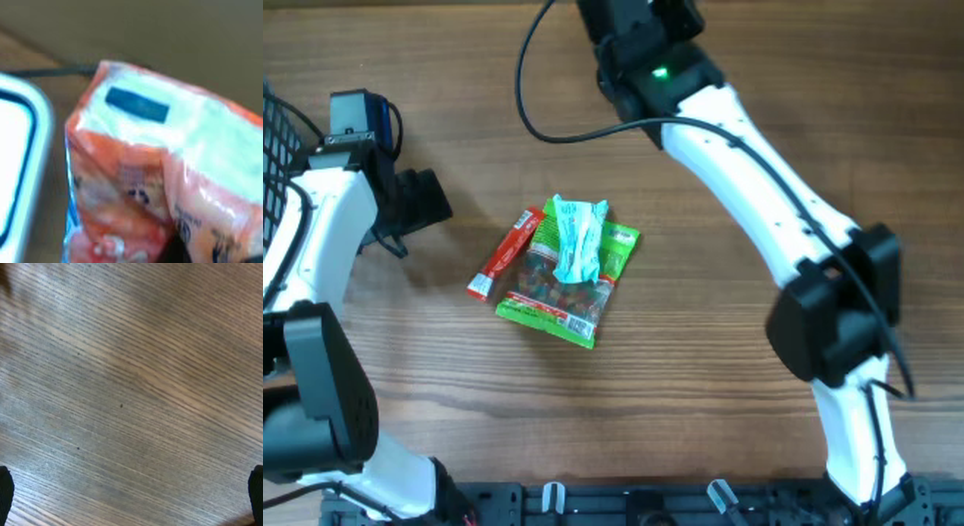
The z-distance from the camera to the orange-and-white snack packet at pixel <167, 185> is 0.10 metres.
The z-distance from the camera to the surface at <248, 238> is 0.08 metres.
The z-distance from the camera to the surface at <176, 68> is 0.36 metres.
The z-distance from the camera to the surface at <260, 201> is 0.09 metres.
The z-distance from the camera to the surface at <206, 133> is 0.10 metres.
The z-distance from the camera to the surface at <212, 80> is 0.37 metres.
